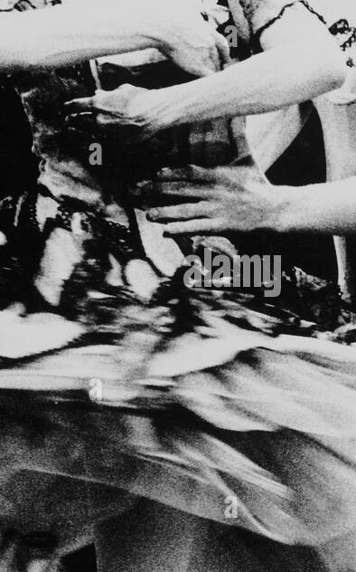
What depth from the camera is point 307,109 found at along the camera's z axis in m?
5.03

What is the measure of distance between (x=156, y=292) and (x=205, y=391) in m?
0.24

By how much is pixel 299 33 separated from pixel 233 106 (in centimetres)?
19

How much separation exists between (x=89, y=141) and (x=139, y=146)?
0.32ft

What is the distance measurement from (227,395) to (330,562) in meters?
0.37

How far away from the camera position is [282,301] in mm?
5052

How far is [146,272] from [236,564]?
58 centimetres

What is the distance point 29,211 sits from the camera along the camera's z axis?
506 cm

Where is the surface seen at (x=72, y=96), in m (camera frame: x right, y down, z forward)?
(-0.20, -0.36, 5.03)

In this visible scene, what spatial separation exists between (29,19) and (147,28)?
0.23 metres

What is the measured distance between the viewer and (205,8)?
16.6 ft

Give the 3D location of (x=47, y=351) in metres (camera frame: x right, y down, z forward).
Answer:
(-0.24, 0.12, 4.88)

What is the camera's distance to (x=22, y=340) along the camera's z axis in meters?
4.89

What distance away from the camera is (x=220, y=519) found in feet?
16.0

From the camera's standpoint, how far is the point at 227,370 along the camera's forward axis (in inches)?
192

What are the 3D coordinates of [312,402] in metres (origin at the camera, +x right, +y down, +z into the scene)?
(0.25, 0.22, 4.90)

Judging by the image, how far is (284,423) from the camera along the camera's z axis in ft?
15.9

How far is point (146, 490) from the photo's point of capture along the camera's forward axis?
16.0 ft
